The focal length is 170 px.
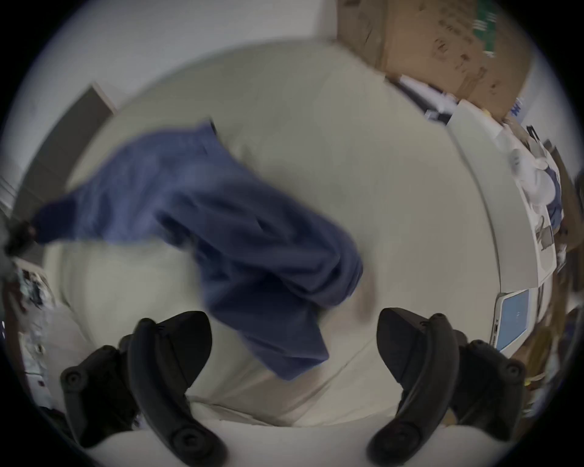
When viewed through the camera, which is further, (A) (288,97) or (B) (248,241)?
(A) (288,97)

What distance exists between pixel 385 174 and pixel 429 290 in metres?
0.113

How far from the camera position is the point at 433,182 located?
0.453 ft

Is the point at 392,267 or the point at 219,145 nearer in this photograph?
the point at 392,267

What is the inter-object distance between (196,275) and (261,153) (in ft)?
0.432

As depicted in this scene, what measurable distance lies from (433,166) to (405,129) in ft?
0.211

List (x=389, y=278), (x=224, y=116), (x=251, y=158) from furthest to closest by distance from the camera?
1. (x=224, y=116)
2. (x=251, y=158)
3. (x=389, y=278)

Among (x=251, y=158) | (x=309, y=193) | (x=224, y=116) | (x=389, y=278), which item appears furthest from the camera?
(x=224, y=116)

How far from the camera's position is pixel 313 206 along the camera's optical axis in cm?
13.8

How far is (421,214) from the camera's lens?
0.128m

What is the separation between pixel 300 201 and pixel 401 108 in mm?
236

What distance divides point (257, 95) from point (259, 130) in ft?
0.354

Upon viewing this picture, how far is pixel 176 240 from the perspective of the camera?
0.428ft

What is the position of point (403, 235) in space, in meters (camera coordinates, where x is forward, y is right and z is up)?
(0.124, 0.092, -0.001)

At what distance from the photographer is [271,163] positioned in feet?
0.518

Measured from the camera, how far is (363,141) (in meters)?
0.160

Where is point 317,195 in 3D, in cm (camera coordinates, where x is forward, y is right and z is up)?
(14.1, 2.2, 3.2)

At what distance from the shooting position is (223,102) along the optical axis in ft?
0.719

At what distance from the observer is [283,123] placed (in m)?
0.179

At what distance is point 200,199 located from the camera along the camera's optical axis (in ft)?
0.407

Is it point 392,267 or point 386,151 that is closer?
point 392,267

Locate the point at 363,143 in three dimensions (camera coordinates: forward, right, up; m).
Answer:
(0.159, 0.077, 0.096)

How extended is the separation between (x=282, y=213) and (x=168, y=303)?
0.137 meters
